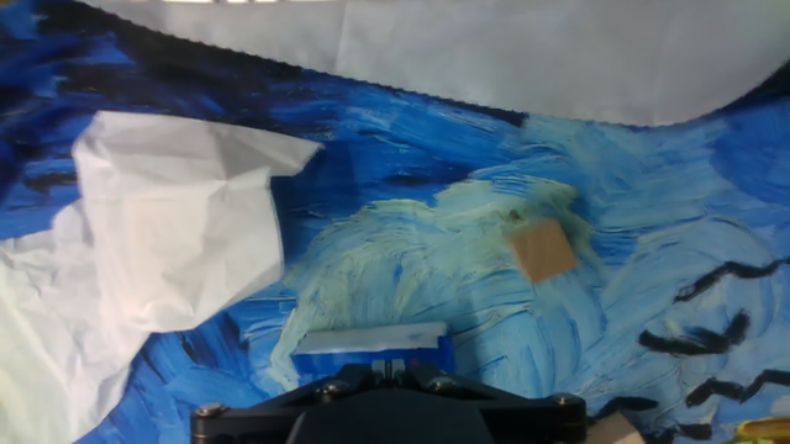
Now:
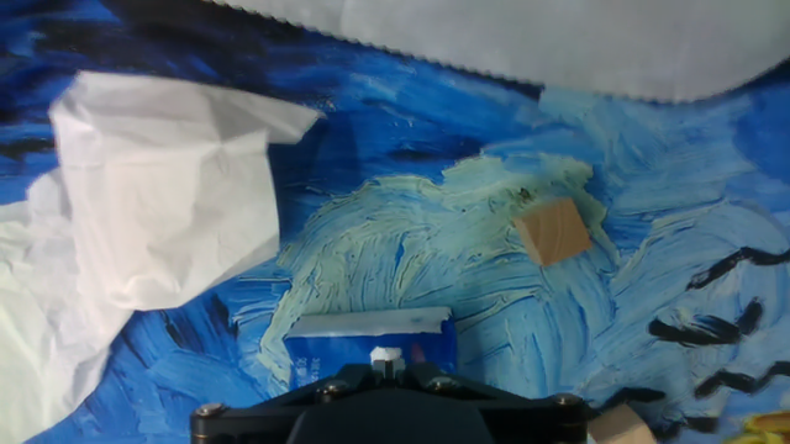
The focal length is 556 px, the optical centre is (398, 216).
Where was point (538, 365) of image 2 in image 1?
[532, 377]
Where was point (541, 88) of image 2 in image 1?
[524, 115]
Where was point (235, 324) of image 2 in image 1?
[246, 341]
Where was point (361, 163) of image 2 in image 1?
[358, 188]
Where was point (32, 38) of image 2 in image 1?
[55, 81]
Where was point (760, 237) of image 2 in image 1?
[743, 251]
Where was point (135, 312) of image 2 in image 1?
[152, 334]
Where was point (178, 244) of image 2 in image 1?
[190, 271]
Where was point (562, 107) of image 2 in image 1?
[545, 134]
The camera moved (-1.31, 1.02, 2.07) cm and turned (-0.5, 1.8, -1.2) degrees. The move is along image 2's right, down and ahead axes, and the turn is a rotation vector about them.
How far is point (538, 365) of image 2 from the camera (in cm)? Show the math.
Match in image 1: (532, 377)
Lens distortion: small
Corrected for the turn = (532, 377) rotated by (0.5, -1.8, 1.2) degrees = (510, 373)
Shift in x = 510 - 538 = -28 px
Pixels from centre = 510 - 398 = 112 px
Depth = (focal length · move right - pixels from centre · move ahead) / shift = (556 · (-1.31) - 112 · 2.07) / (-28) = (-728.36 - 231.84) / (-28) = -960.2 / (-28) = 34.3 cm
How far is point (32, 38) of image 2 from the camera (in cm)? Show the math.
Match in image 1: (55, 81)
Lens distortion: small
Corrected for the turn = (55, 81) rotated by (0.5, -1.8, 1.2) degrees = (33, 66)
Shift in y = 66 - 38 = 28 px
Pixels from centre = 66 - 216 = -150 px
Depth = (focal length · move down - pixels from centre · move ahead) / shift = (556 · 1.02 - (-150) · 2.07) / 28 = (567.12 - (-310.5)) / 28 = 877.62 / 28 = 31.3 cm
